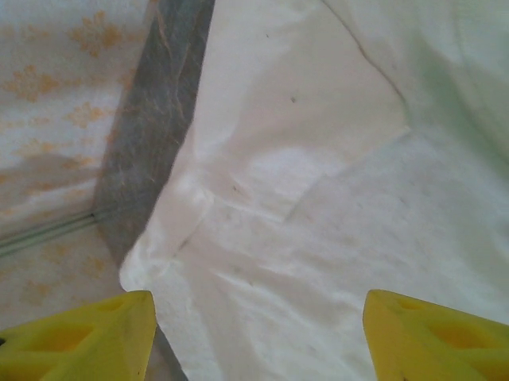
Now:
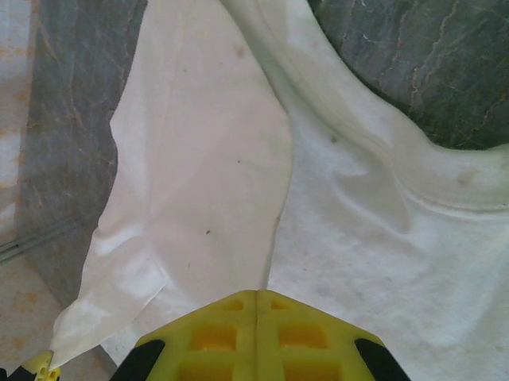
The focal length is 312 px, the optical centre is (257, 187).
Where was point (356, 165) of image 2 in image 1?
out of view
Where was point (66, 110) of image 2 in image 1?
[168, 99]
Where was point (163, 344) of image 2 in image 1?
on the gripper
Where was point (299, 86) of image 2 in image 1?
[478, 113]
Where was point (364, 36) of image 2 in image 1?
out of view
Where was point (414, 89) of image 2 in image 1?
out of view
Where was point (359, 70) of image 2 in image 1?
out of view
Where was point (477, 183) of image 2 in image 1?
out of view
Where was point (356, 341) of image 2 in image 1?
on the gripper
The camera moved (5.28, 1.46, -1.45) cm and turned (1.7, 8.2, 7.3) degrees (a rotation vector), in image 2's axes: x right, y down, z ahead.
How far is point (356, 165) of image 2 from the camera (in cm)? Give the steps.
Match in image 1: out of view, so can't triangulate
Depth ≈ 16.8 cm
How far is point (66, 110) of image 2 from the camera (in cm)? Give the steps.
Match in image 1: (168, 99)
Lens distortion: small
With the camera's turn undone = (168, 99) rotated by (-1.7, -8.2, -7.3) degrees = (108, 120)
Disparity in x = 108 - 66 = 42 px
Pixels from centre = 108 - 257 = -149 px
Depth = (focal length · move right - pixels from centre · move ahead) / disparity = (312 · 5.28 - (-149) · (-1.45)) / 42 = (1647.36 - 216.05) / 42 = 1431.31 / 42 = 34.1 cm
